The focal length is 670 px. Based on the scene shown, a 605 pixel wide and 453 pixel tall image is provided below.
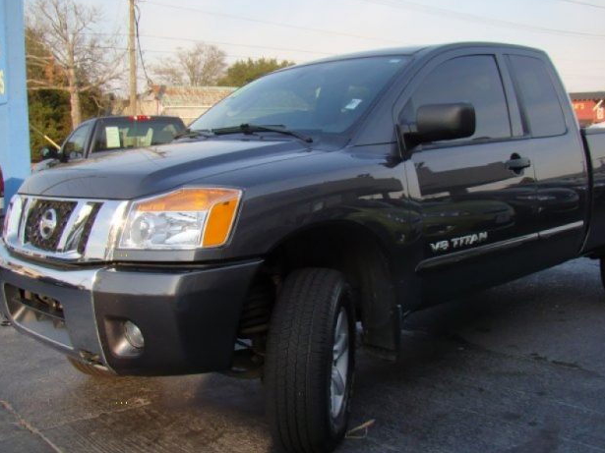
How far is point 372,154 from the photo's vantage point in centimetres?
319

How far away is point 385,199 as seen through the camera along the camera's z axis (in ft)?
10.2

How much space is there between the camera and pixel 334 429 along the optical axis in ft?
9.48

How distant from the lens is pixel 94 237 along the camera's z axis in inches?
104

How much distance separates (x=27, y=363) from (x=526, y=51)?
3.90 metres

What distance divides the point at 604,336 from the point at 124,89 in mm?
42196

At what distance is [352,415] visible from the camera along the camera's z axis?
3.37m

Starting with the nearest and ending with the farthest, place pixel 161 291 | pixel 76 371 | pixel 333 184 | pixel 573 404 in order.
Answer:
pixel 161 291
pixel 333 184
pixel 573 404
pixel 76 371

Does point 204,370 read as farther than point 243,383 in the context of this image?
No

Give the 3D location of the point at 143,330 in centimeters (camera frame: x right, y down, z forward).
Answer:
(-59, 39, 252)

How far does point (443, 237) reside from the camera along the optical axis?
3421 mm

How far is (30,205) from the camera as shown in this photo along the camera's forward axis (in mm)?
3130

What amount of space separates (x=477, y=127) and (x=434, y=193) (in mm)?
751

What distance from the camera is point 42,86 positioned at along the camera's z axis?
39219 millimetres

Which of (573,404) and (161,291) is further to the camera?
(573,404)

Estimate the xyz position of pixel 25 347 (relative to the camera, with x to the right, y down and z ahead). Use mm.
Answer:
(-1899, 827, 4668)

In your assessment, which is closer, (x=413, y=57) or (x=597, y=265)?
(x=413, y=57)

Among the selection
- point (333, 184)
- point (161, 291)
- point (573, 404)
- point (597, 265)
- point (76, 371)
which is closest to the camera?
point (161, 291)

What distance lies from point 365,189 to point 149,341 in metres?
1.16

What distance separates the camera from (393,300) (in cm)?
319

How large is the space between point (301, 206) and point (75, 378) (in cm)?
205

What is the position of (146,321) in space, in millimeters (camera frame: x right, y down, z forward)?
(-574, 350, 2494)

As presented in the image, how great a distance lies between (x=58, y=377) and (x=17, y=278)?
122cm
